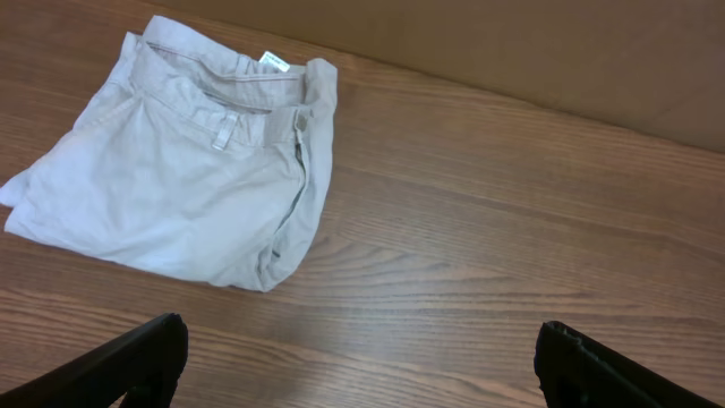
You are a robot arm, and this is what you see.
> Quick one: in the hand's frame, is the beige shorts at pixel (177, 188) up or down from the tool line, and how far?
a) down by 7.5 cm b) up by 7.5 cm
a)
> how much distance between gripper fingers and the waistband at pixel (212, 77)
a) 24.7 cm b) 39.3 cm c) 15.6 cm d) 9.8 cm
b)
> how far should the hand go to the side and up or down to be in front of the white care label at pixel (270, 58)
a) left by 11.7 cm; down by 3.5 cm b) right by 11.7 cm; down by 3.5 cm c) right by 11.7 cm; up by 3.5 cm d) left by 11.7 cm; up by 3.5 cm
d)
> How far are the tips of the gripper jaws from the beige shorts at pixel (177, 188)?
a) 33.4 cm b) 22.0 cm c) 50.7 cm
a)
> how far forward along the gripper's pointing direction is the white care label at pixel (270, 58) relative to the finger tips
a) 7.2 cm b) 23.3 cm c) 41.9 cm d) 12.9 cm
c)
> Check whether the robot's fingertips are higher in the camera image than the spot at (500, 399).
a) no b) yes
b)
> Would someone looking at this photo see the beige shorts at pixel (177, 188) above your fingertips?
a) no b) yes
b)
